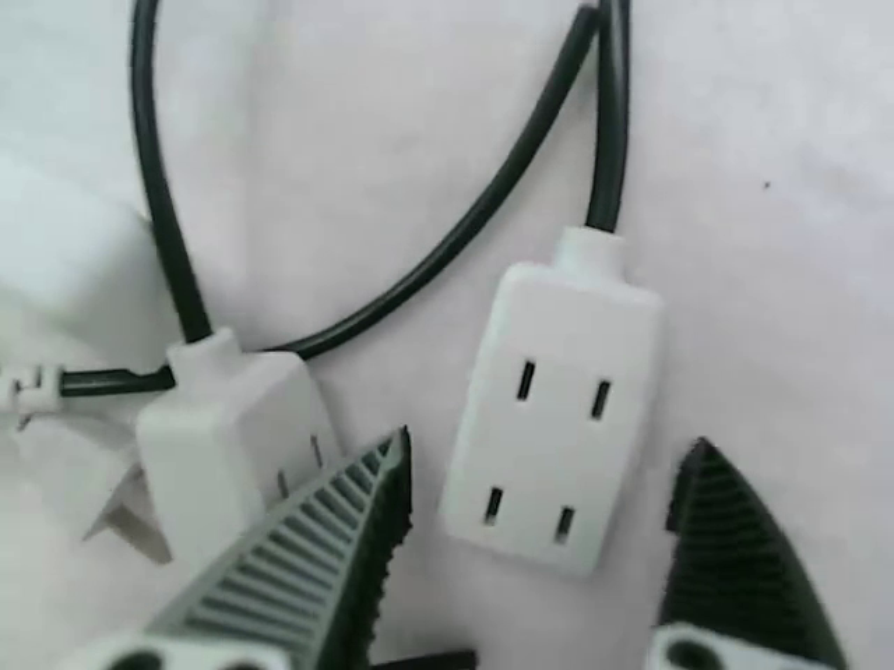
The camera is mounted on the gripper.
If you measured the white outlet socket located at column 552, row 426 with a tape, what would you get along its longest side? It measures roughly 5.4 cm.
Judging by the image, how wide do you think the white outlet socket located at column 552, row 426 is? My estimate is 2.8 cm.
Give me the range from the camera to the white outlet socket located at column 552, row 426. Maybe 9.9 cm.
